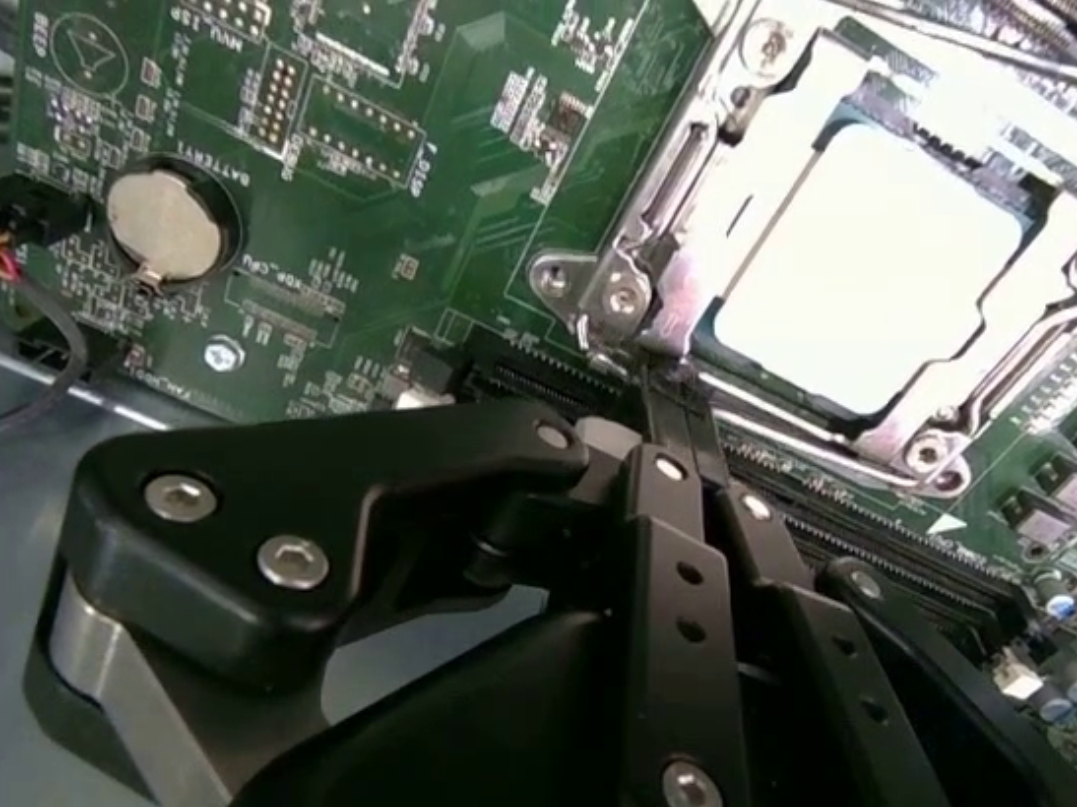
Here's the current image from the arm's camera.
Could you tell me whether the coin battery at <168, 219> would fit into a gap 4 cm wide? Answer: yes
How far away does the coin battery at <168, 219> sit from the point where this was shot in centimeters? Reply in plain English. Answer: It's roughly 13.7 cm from the lens.
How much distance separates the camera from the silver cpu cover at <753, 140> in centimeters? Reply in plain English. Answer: That's 12.5 cm.
